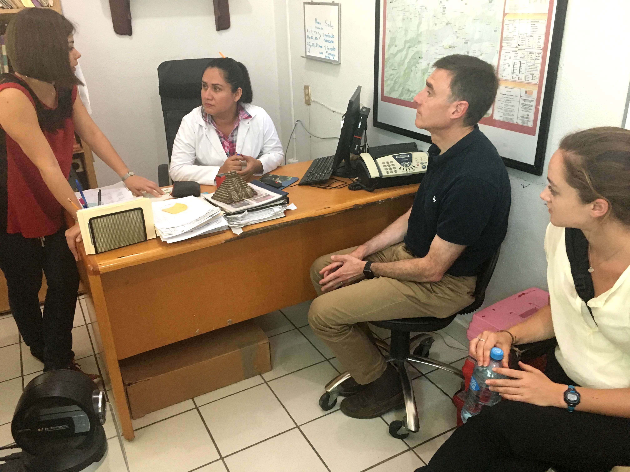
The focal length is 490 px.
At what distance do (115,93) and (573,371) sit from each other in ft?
9.40

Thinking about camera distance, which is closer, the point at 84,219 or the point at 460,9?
the point at 84,219

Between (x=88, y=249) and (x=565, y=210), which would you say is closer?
(x=565, y=210)

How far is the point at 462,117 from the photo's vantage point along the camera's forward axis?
5.19 feet

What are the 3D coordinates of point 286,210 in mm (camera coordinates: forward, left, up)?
(1803, 103, 94)

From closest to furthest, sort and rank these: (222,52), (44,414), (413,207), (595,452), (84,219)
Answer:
(44,414), (595,452), (84,219), (413,207), (222,52)

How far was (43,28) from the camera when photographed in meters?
1.55

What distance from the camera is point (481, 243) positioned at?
160cm

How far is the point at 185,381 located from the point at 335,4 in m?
1.97

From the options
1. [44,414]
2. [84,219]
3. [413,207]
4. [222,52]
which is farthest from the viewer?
[222,52]

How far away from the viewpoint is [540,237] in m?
1.77

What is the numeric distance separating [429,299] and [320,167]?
0.84 m

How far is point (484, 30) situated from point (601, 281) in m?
1.03

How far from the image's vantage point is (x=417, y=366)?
215cm

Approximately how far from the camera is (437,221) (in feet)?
5.29

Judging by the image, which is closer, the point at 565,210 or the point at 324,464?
the point at 565,210

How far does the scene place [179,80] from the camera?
2.62 metres

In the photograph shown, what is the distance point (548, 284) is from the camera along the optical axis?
4.24ft

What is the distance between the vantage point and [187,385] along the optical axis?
6.38 feet

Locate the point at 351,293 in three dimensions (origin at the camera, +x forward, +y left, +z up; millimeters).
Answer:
(1684, -125, -197)

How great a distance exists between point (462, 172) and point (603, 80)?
1.58 ft

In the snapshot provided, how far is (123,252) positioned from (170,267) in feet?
0.62

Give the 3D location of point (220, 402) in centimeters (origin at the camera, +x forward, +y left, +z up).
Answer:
(196, 38, -66)
